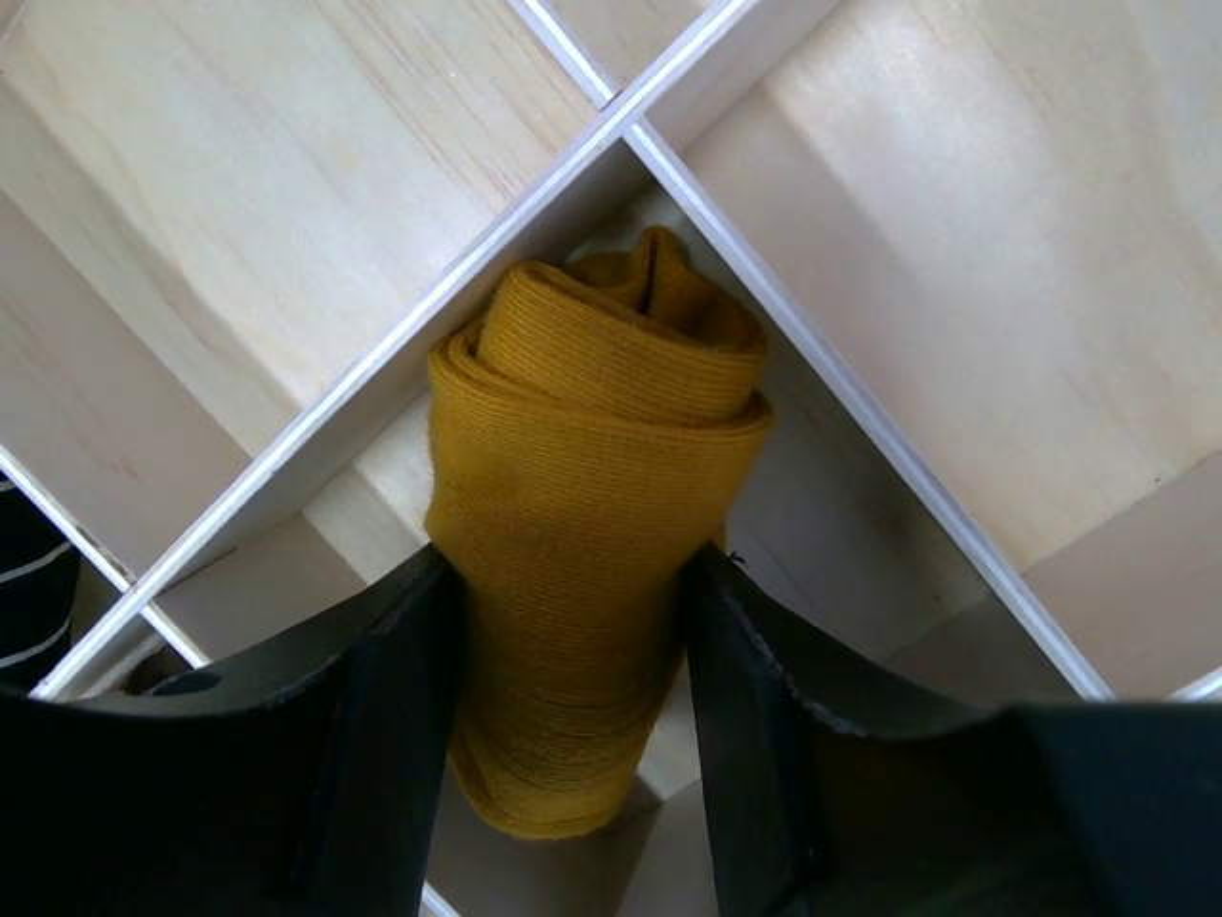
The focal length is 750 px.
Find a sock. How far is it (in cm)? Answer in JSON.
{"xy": [592, 440], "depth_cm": 10.5}
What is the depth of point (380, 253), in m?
0.145
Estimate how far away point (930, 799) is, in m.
0.045
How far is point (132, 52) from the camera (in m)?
0.143
